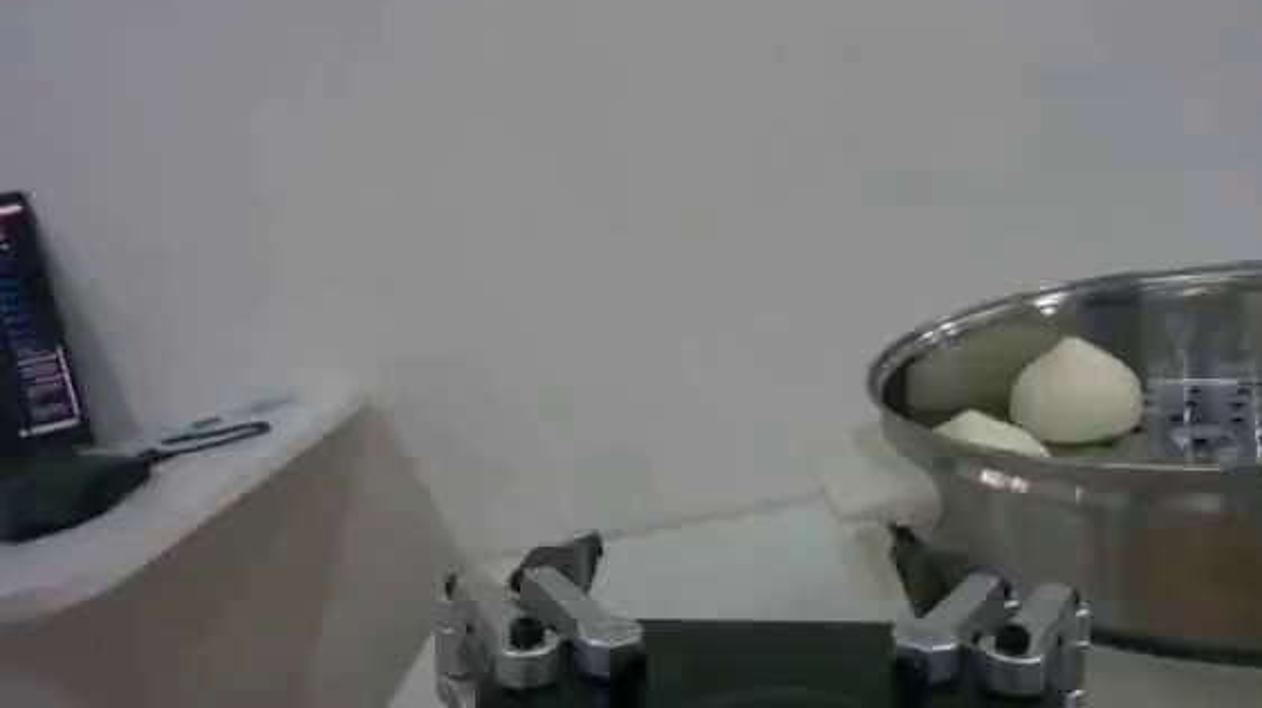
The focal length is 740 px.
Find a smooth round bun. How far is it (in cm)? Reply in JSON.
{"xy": [1072, 390], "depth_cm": 42.7}
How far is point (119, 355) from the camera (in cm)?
77.0
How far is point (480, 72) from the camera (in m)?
0.677
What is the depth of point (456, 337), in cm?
74.9
